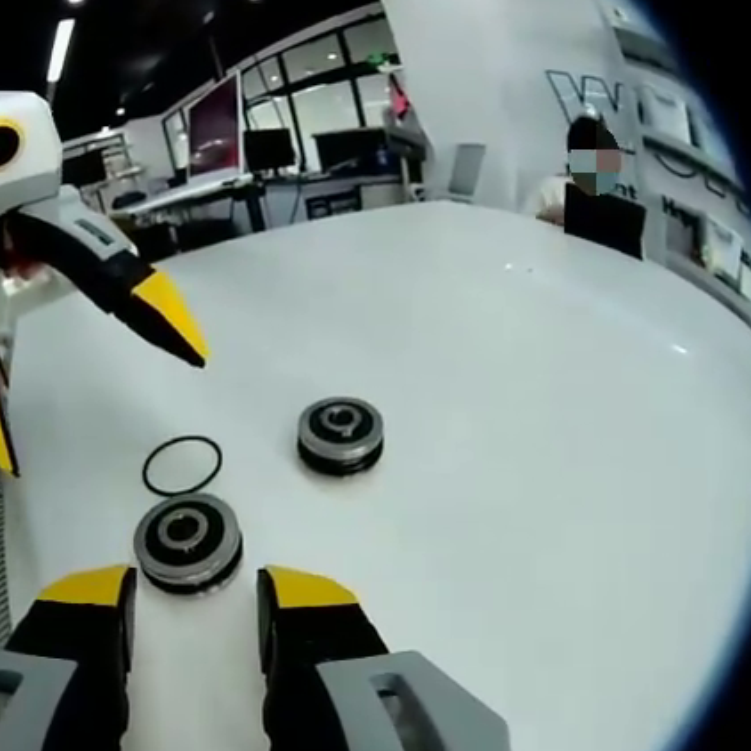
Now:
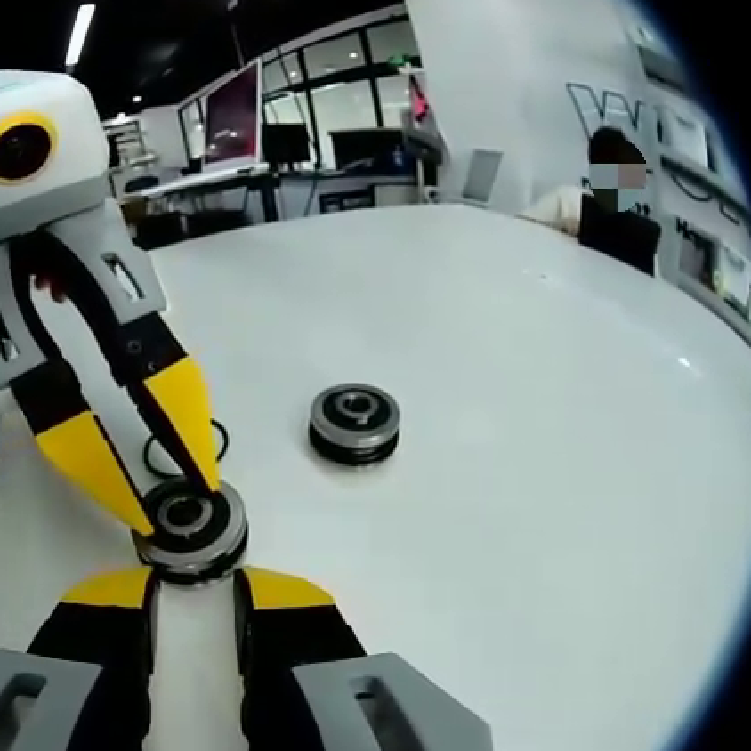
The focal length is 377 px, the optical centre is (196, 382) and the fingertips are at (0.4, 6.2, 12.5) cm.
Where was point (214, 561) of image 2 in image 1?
[213, 572]
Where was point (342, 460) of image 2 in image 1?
[330, 471]
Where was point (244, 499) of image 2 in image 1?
[237, 514]
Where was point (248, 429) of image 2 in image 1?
[240, 444]
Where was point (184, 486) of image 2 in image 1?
[181, 503]
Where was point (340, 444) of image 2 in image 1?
[327, 456]
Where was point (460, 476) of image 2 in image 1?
[444, 479]
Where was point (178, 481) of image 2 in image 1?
[177, 499]
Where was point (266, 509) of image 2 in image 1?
[259, 521]
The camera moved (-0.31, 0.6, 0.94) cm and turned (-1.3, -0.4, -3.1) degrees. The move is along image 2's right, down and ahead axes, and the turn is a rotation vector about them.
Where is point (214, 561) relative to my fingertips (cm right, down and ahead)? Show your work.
Same point in image 1: (213, 572)
Lens distortion: too large to triangulate
Depth by eye ≈ 11.5 cm
Right of the camera ≈ 0.6 cm
Down from the camera ≈ 5.9 cm
From the fingertips = (right, down, depth) − fingertips = (0.6, 5.9, 11.5) − (0.4, 6.2, 12.5) = (0.2, -0.3, -1.0) cm
Would the fingertips close on that exact spot? yes
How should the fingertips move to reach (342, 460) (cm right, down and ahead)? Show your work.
Same point in image 1: (330, 471)
Lens distortion: too large to triangulate
Depth by eye ≈ 15.2 cm
Right of the camera ≈ 6.3 cm
Down from the camera ≈ 3.4 cm
From the fingertips = (right, down, depth) − fingertips = (6.3, 3.4, 15.2) − (0.4, 6.2, 12.5) = (5.9, -2.8, 2.7) cm
Would the fingertips close on that exact spot? no
